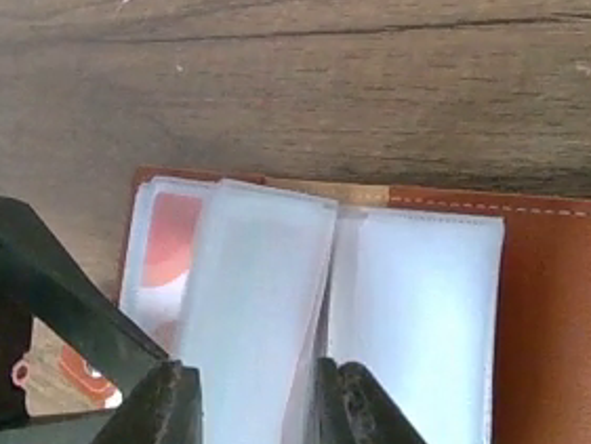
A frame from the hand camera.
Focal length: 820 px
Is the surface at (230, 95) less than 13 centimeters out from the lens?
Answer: no
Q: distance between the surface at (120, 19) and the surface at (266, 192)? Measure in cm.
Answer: 12.3
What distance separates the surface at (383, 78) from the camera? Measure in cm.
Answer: 20.1
